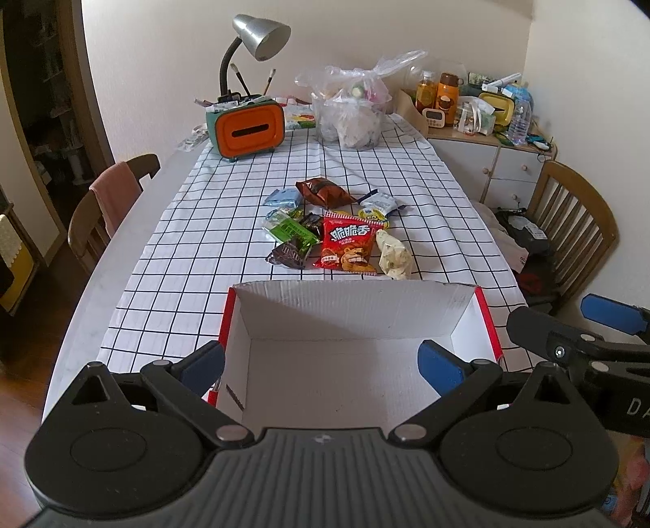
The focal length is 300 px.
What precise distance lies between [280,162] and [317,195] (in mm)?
261

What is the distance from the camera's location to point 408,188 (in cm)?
65.9

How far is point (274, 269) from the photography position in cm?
48.4

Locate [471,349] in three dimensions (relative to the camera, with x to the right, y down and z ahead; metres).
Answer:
(0.177, 0.094, 0.322)

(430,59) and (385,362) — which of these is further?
(430,59)

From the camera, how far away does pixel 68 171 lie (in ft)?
7.567

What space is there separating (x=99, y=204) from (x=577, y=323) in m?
1.623

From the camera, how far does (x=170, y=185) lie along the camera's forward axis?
0.685 meters

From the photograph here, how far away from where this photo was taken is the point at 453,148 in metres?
0.884

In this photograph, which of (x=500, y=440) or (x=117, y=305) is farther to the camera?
(x=117, y=305)

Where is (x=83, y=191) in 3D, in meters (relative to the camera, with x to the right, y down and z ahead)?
(-2.474, -0.822, 2.355)

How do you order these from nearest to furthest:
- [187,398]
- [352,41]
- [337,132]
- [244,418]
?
[187,398] → [244,418] → [337,132] → [352,41]

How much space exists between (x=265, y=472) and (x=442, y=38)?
1.339 metres

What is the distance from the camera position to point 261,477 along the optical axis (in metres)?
0.046

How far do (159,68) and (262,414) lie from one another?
1.230 meters

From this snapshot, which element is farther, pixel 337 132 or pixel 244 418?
pixel 337 132

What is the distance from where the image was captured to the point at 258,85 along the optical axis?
997 mm

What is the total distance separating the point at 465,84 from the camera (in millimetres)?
971

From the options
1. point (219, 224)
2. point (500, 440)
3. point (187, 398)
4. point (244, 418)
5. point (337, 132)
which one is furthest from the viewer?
point (337, 132)

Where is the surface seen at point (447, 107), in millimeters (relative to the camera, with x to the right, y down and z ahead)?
(431, -556, 870)

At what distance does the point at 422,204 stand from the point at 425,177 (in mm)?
133

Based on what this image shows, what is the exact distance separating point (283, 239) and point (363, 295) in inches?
8.70

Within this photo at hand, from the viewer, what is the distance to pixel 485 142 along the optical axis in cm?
87.1
